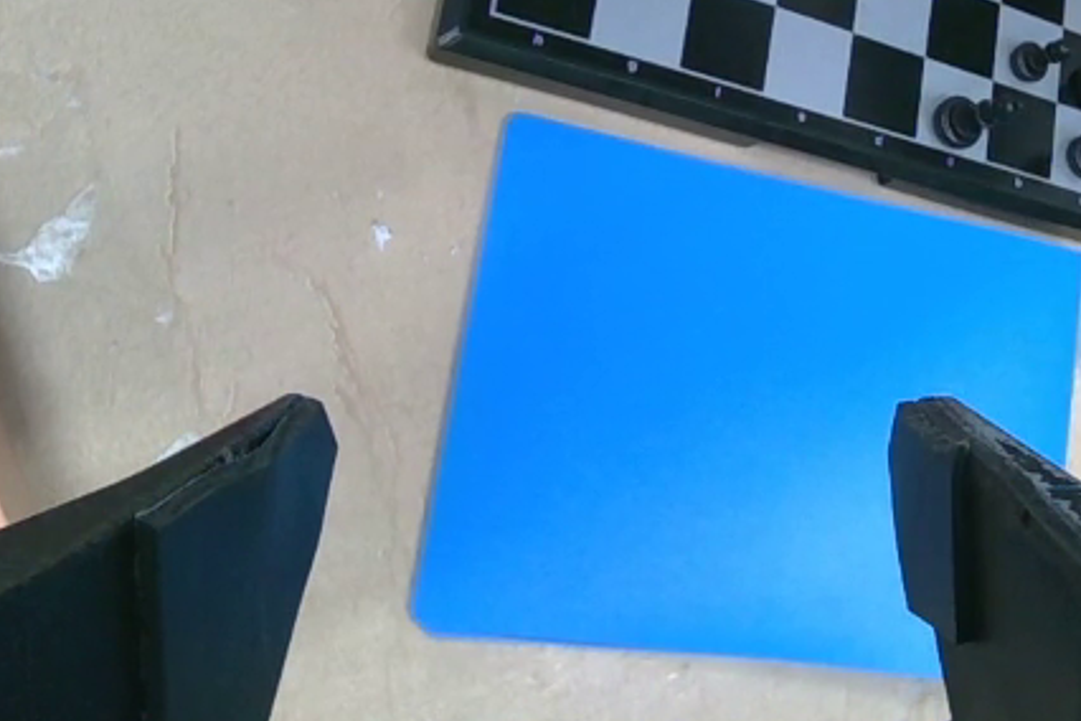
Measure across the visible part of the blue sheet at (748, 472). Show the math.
Physical size ≈ 15.8 cm
Opposite edges: (713, 654), (805, 188)
Apparent size = √((805 − 713)² + (654 − 188)²) = 475 px
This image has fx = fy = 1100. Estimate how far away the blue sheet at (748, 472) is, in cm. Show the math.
Depth = focal length × physical size ÷ apparent size = 1100 × 15.8 ÷ 475 = 36.6 cm
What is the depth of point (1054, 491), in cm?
10.8
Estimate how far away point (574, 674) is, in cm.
33.7
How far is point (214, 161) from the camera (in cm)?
31.3
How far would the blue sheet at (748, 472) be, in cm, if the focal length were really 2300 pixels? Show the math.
Depth = focal length × physical size ÷ apparent size = 2300 × 15.8 ÷ 475 = 76.5 cm
